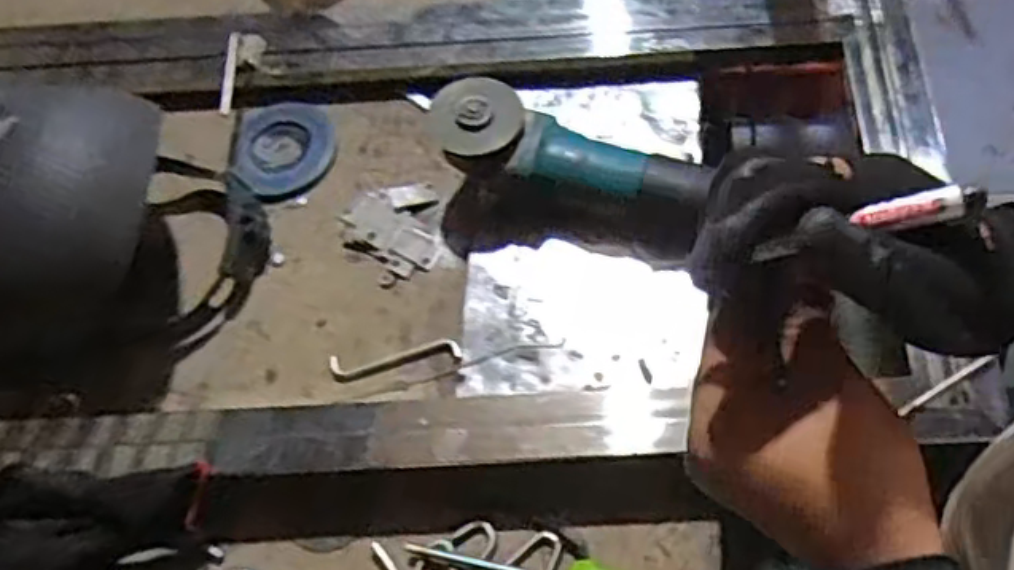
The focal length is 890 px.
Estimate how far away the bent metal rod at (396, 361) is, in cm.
70.0
